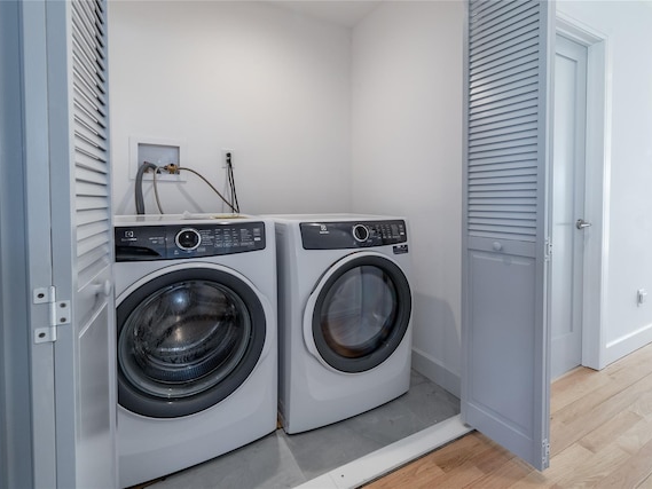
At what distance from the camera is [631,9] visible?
2151mm

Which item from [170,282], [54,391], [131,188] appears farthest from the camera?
[131,188]

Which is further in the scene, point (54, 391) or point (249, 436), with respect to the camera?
point (249, 436)

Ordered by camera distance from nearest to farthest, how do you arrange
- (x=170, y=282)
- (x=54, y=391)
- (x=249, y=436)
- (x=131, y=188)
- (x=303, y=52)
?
(x=54, y=391) < (x=170, y=282) < (x=249, y=436) < (x=131, y=188) < (x=303, y=52)

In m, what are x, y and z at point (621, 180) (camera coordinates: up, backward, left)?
(0.40, -2.15, -1.83)

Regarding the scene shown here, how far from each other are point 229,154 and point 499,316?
1746 mm

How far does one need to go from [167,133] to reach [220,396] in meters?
1.48

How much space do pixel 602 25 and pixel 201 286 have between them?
2.55 metres

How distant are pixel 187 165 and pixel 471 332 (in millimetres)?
1775

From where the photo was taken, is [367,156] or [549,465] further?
[367,156]

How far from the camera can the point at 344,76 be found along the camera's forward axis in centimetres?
260

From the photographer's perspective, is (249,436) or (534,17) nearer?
(534,17)

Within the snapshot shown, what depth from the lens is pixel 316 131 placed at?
8.20 feet

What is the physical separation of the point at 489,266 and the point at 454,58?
3.63 feet

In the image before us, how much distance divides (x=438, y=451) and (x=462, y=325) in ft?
1.72

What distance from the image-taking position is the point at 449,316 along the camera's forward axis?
74.9 inches

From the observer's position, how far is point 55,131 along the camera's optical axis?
590mm

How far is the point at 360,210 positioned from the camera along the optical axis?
258cm

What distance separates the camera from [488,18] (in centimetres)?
140

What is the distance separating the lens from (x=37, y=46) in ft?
1.87

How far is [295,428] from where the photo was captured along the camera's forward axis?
1521 mm

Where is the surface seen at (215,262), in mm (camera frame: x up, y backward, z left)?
(-68, -1293, 408)

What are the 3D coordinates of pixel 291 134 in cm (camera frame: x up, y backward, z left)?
(76, -240, 24)
